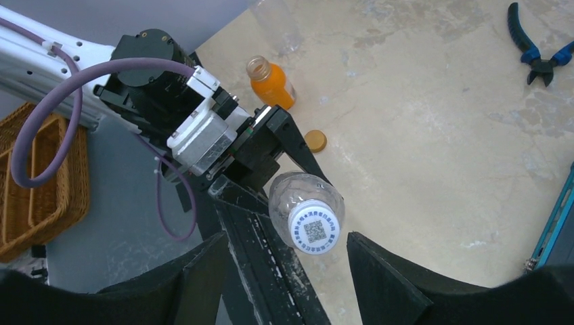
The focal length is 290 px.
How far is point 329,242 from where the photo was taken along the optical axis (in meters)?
0.170

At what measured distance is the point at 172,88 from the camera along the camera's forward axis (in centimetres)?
25.4

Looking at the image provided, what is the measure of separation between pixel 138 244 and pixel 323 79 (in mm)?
496

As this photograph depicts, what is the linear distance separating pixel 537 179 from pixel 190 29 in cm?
74.9

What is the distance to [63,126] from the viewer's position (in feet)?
2.288

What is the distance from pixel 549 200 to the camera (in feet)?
1.250

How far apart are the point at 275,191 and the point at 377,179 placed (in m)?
0.286

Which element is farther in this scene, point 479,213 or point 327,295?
point 327,295

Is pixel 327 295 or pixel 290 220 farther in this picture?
pixel 327 295

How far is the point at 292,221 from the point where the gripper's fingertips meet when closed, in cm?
2.5

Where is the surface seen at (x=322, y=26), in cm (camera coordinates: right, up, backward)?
(6.3, 28.8, -60.3)

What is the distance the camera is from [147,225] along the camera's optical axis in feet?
1.970

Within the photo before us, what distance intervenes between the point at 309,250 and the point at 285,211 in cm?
3.8

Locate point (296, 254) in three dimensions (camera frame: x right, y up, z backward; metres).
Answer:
(0.008, -0.146, -0.482)

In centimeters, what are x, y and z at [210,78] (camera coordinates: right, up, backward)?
(-5.6, 6.0, -20.1)

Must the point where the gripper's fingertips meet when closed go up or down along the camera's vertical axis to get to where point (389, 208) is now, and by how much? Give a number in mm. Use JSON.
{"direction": "down", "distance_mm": 29}

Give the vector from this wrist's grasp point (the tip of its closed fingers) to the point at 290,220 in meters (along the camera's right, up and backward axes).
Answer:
(0.001, 0.004, -0.029)

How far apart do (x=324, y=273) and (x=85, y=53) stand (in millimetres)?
424

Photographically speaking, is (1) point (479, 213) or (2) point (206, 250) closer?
(2) point (206, 250)

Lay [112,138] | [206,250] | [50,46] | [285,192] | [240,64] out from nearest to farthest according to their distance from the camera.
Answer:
1. [206,250]
2. [285,192]
3. [50,46]
4. [240,64]
5. [112,138]

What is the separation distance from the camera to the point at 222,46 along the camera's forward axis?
0.692 metres

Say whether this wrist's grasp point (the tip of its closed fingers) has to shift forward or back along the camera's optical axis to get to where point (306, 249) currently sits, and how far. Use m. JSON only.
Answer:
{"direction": "forward", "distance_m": 0.024}

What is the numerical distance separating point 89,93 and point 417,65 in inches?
19.11

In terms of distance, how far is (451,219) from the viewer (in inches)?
16.34

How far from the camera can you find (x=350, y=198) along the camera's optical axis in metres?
0.476

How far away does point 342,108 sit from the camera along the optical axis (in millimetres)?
530

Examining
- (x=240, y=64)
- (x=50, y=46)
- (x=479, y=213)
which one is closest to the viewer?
(x=50, y=46)
